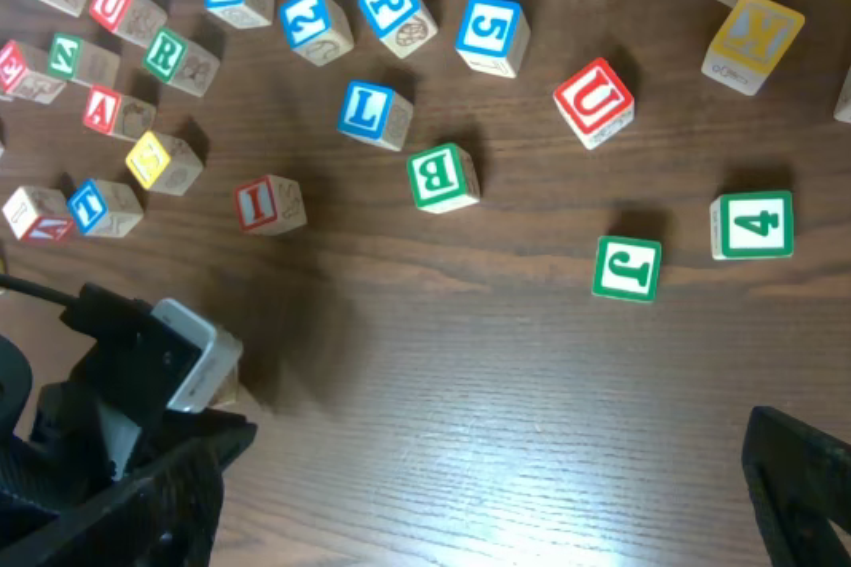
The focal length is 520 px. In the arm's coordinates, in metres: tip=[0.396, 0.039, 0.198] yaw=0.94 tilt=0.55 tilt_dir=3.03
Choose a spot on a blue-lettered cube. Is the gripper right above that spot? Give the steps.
Blue-lettered cube: pixel (375, 120)
Going straight down, the gripper lands at: (572, 354)
Error right in the image ≈ -0.107 m
Error up in the image ≈ 0.133 m
Image right, in the arm's axes = (cos(yaw), sin(yaw)) = (cos(0.94), sin(0.94)) = (0.590, 0.808)
Image up, in the arm's axes = (-sin(yaw), cos(yaw)) = (-0.808, 0.590)
Move = error right · image right + error up · image up = -0.107 · (0.590, 0.808) + 0.133 · (-0.808, 0.590) = (-0.171, -0.008) m
Goal = tip + move = (0.396, 0.039) + (-0.171, -0.008) = (0.225, 0.031) m
Distance to move = √((-0.171)² + (-0.008)²) = 0.171 m
Lined up (within 0.02 m)? 0.171 ≥ 0.02, so no
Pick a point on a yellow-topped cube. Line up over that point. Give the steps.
Yellow-topped cube: pixel (760, 27)
Going straight down, the gripper lands at: (572, 354)
Error right in the image ≈ 0.090 m
Error up in the image ≈ 0.156 m
Image right, in the arm's axes = (cos(yaw), sin(yaw)) = (cos(0.94), sin(0.94)) = (0.590, 0.808)
Image up, in the arm's axes = (-sin(yaw), cos(yaw)) = (-0.808, 0.590)
Move = error right · image right + error up · image up = 0.090 · (0.590, 0.808) + 0.156 · (-0.808, 0.590) = (-0.073, 0.165) m
Goal = tip + move = (0.396, 0.039) + (-0.073, 0.165) = (0.323, 0.204) m
Distance to move = √((-0.073)² + 0.165²) = 0.180 m
Lined up to begin with (within 0.02 m)? 0.180 ≥ 0.02, so no
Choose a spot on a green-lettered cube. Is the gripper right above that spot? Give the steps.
Green-lettered cube: pixel (749, 215)
Going straight down, the gripper lands at: (572, 354)
Error right in the image ≈ 0.085 m
Error up in the image ≈ 0.071 m
Image right, in the arm's axes = (cos(yaw), sin(yaw)) = (cos(0.94), sin(0.94)) = (0.590, 0.808)
Image up, in the arm's axes = (-sin(yaw), cos(yaw)) = (-0.808, 0.590)
Move = error right · image right + error up · image up = 0.085 · (0.590, 0.808) + 0.071 · (-0.808, 0.590) = (-0.007, 0.111) m
Goal = tip + move = (0.396, 0.039) + (-0.007, 0.111) = (0.389, 0.150) m
Distance to move = √((-0.007)² + 0.111²) = 0.111 m
Lined up (within 0.02 m)? 0.111 ≥ 0.02, so no
